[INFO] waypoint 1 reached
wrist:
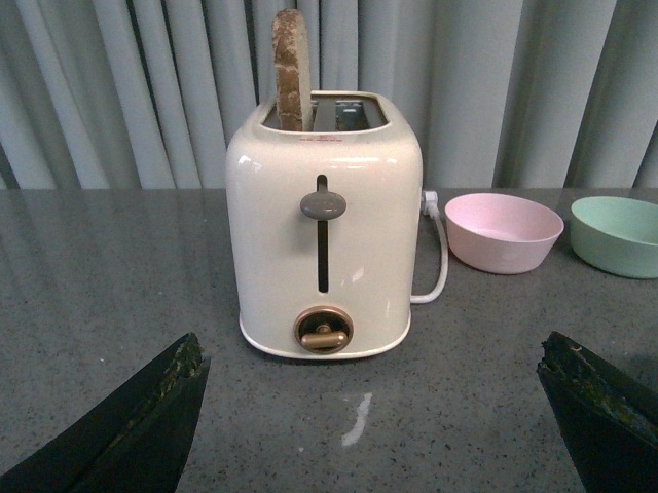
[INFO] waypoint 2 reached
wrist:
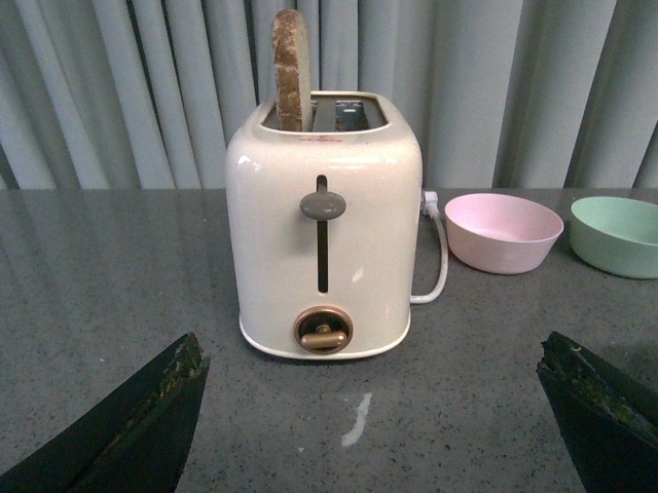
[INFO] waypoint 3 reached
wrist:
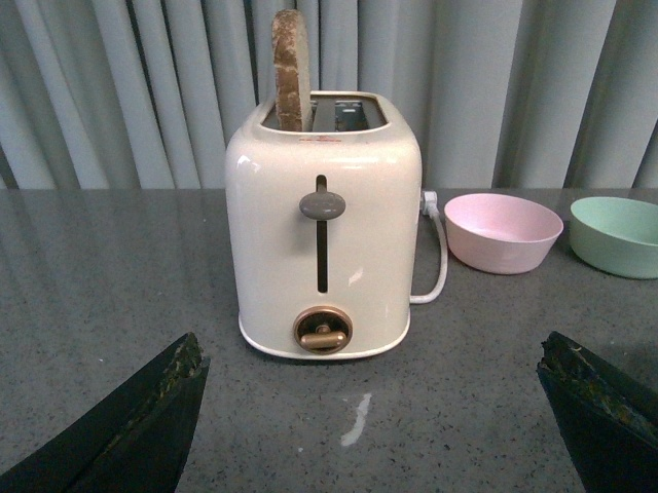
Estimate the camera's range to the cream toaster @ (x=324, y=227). 231 millimeters
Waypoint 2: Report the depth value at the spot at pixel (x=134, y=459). 70 millimeters
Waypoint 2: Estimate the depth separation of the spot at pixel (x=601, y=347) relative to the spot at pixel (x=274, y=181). 91 millimeters
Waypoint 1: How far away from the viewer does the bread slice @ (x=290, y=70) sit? 282 millimeters
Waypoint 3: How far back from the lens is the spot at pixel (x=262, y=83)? 541 millimeters
